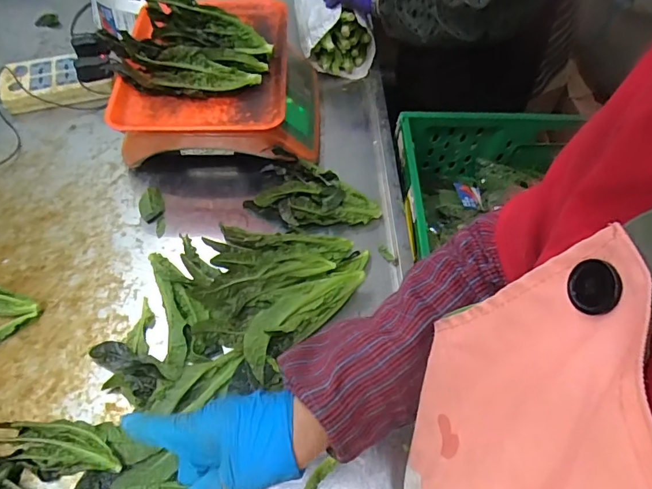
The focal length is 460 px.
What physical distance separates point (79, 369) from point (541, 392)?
506 mm

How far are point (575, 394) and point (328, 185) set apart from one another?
1.605ft

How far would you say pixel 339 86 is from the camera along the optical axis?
31.91 inches

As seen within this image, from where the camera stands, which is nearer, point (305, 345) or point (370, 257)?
point (305, 345)

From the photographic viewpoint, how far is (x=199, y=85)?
1.974 feet

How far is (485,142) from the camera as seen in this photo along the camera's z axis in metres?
0.804

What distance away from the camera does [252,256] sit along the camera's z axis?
21.93 inches

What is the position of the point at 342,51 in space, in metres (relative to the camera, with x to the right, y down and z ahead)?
(0.028, -0.339, 0.806)

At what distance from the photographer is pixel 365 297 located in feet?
2.007

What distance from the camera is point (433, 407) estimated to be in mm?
328

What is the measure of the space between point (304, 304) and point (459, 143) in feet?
1.449

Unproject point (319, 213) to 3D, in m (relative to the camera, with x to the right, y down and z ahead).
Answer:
(-0.009, -0.043, 0.635)

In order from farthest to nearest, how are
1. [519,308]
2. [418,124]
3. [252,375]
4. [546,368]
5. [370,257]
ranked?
[418,124] → [370,257] → [252,375] → [519,308] → [546,368]

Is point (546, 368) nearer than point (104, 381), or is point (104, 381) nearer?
point (546, 368)

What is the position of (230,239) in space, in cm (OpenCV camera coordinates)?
(-12.5, -0.7, 60.0)

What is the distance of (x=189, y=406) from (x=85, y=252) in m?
0.282

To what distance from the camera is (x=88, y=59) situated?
0.745m

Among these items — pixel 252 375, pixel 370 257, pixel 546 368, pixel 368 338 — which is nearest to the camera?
pixel 546 368

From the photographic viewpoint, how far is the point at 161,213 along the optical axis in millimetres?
649

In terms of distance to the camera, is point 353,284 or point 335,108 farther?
point 335,108

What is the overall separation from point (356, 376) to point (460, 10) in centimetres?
47.0

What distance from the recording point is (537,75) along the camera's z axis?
33.40 inches

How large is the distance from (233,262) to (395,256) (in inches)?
8.73
